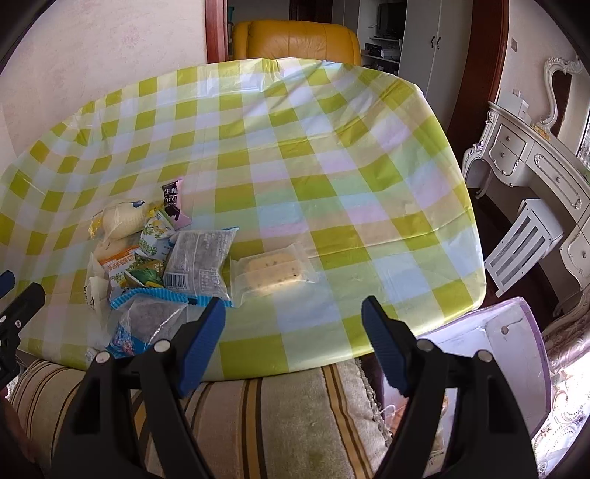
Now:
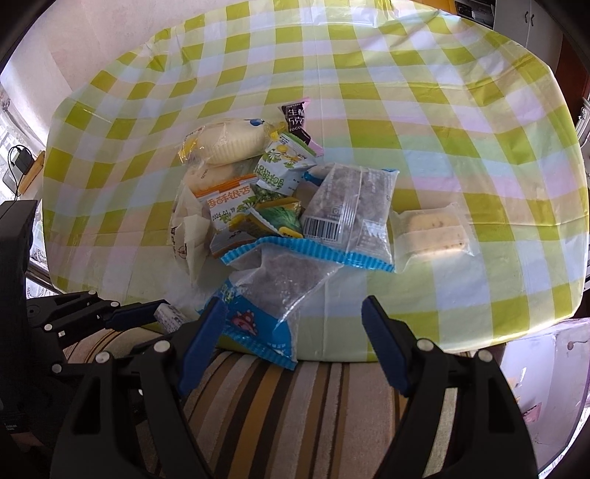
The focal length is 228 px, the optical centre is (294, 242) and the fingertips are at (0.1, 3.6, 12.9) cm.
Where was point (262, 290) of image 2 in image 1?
[137, 325]
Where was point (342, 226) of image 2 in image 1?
[186, 277]
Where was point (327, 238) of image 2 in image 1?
[179, 286]
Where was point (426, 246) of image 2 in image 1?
[259, 282]
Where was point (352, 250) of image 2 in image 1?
[199, 293]
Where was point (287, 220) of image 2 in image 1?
[150, 276]
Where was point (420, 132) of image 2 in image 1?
[278, 187]
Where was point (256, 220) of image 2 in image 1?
[129, 278]
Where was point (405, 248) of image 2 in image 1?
[240, 287]
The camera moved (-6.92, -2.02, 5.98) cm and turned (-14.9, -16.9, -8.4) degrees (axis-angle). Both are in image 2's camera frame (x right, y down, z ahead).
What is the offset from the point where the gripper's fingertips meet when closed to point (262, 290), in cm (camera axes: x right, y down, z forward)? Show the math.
In image 1: (137, 325)
Lens distortion: too large to triangulate
Depth ≈ 12.8 cm
Right of the camera = (x - centre x) · depth / focal length = (262 - 294) · 12.8 / 228 = -1.8 cm
Down from the camera = (y - centre y) · depth / focal length = (290 - 242) · 12.8 / 228 = 2.7 cm
Offset = (right, down, depth) - fingertips = (-1.8, 2.7, 12.8) - (0.1, 3.6, 12.9) = (-1.9, -0.9, -0.1) cm
Is that point where the fingertips would close? yes
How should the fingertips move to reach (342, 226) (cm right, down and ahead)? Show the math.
In image 1: (186, 277)
Lens distortion: too large to triangulate
Depth ≈ 14.7 cm
Right of the camera = (x - centre x) · depth / focal length = (342 - 294) · 14.7 / 228 = 3.1 cm
Down from the camera = (y - centre y) · depth / focal length = (226 - 242) · 14.7 / 228 = -1.0 cm
Offset = (right, down, depth) - fingertips = (3.1, -1.0, 14.7) - (0.1, 3.6, 12.9) = (3.0, -4.6, 1.8) cm
Is that point where the fingertips would close? no
